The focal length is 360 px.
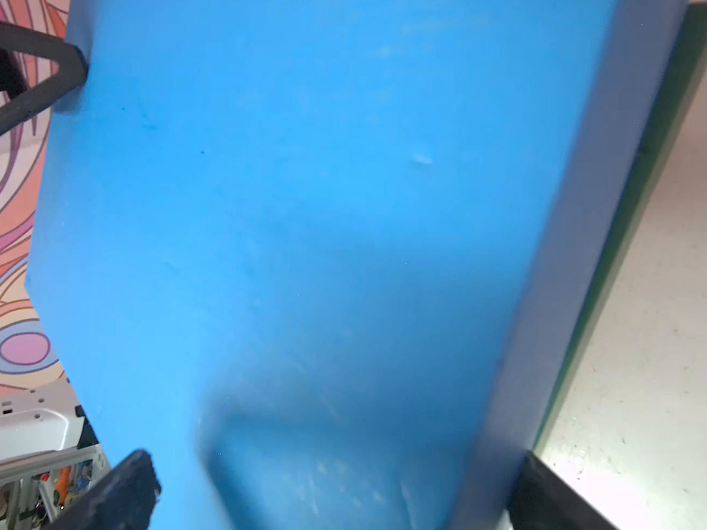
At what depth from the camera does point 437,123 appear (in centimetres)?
6.2

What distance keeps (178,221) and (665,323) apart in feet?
0.911

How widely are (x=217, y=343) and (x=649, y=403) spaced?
0.264 meters

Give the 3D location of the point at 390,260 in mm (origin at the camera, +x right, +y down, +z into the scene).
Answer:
(7, -1, 68)

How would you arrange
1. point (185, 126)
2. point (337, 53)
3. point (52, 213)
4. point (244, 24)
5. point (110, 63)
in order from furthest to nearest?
point (52, 213)
point (110, 63)
point (185, 126)
point (244, 24)
point (337, 53)

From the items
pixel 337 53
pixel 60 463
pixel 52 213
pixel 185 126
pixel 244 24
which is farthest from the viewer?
pixel 60 463

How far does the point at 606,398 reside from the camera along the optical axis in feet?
0.812

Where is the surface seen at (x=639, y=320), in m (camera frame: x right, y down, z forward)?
(0.180, 0.033, 0.240)

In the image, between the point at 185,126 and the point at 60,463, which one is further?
the point at 60,463

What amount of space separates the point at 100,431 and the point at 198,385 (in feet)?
0.283

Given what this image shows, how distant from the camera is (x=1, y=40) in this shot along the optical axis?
177mm

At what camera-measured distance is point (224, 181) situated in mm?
103

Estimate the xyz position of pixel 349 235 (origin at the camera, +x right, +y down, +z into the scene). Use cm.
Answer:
(-0.1, -0.5, 7.3)

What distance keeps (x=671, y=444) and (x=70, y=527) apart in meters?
0.296

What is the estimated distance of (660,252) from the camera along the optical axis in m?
0.236

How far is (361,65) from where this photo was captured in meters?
0.071

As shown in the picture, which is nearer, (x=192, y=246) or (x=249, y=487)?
(x=249, y=487)

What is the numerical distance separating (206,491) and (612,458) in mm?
257

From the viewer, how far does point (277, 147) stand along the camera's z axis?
0.088m

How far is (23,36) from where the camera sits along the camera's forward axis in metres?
0.181

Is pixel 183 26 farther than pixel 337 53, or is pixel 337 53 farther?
pixel 183 26

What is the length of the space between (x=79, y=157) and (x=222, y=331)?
17.1cm

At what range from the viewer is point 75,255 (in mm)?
192
